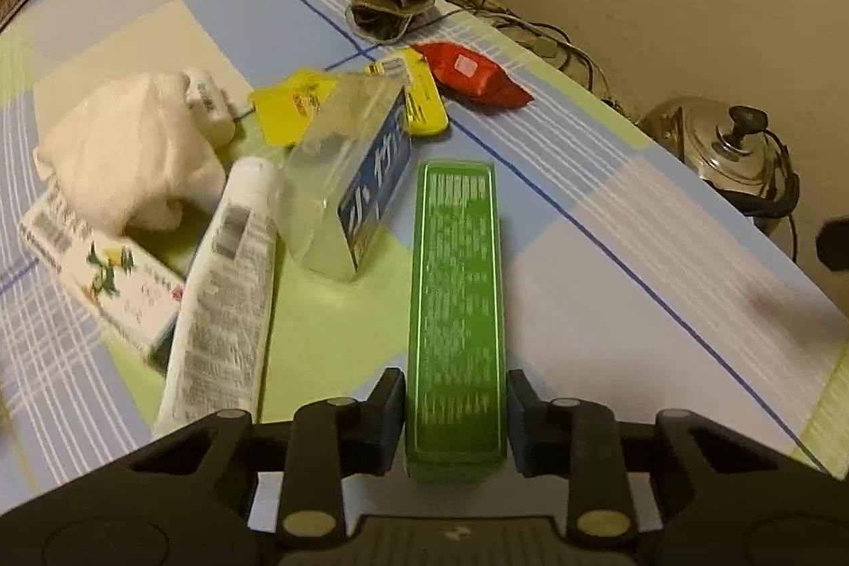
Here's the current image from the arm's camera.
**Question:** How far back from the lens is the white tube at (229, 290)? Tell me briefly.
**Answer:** Measured from the camera, the white tube at (229, 290) is 7.7 inches away.

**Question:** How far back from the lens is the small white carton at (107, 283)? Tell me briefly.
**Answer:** Measured from the camera, the small white carton at (107, 283) is 7.3 inches away.

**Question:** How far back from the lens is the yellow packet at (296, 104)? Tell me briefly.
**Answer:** Measured from the camera, the yellow packet at (296, 104) is 9.9 inches away.

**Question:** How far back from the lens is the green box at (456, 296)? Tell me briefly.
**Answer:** Measured from the camera, the green box at (456, 296) is 6.3 inches away.

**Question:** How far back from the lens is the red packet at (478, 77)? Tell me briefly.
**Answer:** Measured from the camera, the red packet at (478, 77) is 10.4 inches away.

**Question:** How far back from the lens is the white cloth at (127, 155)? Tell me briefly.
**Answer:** Measured from the camera, the white cloth at (127, 155) is 7.2 inches away.

